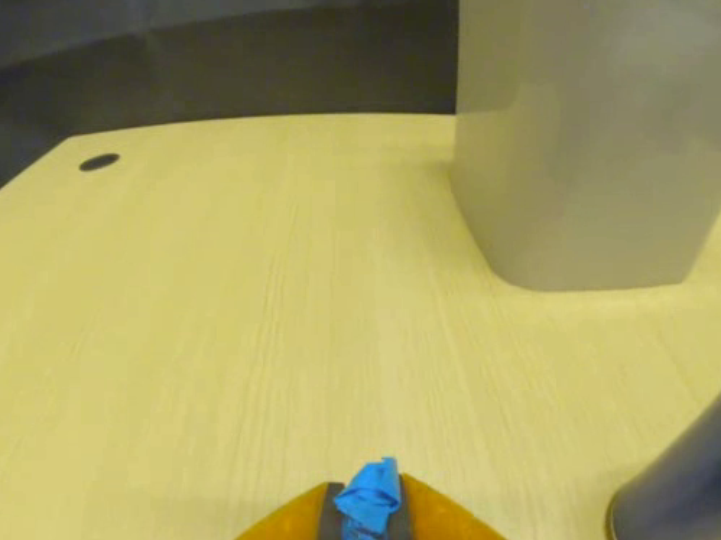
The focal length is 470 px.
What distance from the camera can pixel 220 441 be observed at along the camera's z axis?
207 mm

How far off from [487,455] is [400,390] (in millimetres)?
61

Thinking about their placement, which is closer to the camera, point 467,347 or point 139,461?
point 139,461

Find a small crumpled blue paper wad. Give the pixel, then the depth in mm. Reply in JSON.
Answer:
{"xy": [367, 527], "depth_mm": 108}

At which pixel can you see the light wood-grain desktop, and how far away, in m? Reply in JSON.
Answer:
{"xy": [129, 363], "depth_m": 0.251}

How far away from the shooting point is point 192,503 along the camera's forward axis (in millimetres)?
176

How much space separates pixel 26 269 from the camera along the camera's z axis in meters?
0.338

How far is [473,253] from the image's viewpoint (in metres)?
0.351

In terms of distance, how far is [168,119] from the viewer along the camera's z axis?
2.336ft

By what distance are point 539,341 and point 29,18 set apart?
92.2cm

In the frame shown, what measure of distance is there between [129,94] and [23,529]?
752 mm

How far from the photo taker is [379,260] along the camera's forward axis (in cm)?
34.2

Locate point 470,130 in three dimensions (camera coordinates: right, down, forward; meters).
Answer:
(0.087, -0.126, 0.345)

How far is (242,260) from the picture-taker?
1.124 feet

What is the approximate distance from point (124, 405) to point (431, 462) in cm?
16.8

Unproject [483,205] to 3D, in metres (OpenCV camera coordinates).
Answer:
(0.092, -0.055, 0.335)

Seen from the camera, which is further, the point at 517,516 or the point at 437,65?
the point at 437,65

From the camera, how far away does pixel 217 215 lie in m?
0.409
